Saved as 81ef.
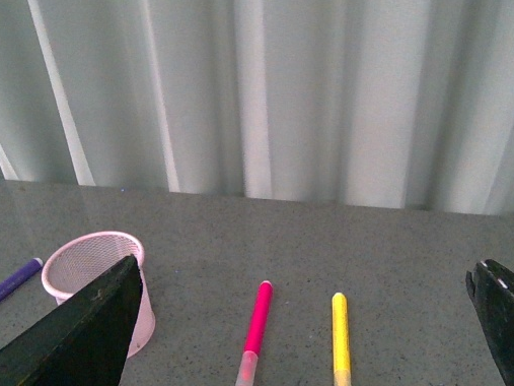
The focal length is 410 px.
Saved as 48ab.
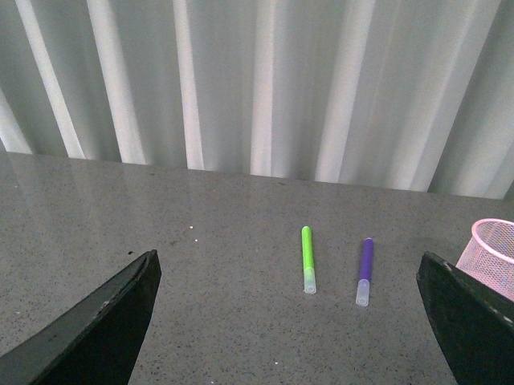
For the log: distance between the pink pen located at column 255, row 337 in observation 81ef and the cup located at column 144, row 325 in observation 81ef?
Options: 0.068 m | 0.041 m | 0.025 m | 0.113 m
0.113 m
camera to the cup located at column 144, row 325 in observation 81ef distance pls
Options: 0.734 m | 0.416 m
0.416 m
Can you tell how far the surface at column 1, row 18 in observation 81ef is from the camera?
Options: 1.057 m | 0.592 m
0.592 m
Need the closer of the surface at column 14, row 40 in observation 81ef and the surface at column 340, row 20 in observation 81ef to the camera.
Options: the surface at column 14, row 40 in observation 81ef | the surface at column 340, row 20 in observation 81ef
the surface at column 340, row 20 in observation 81ef
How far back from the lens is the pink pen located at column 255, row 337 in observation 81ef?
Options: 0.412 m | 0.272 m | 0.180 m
0.412 m
